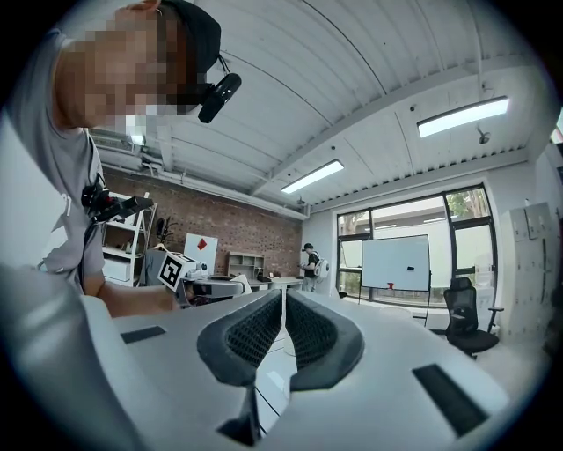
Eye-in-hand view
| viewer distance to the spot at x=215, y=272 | 261.5 centimeters |
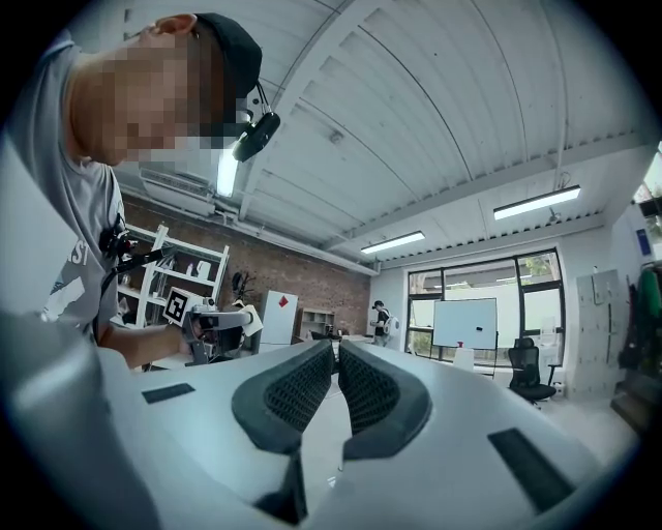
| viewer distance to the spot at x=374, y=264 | 463.3 centimeters |
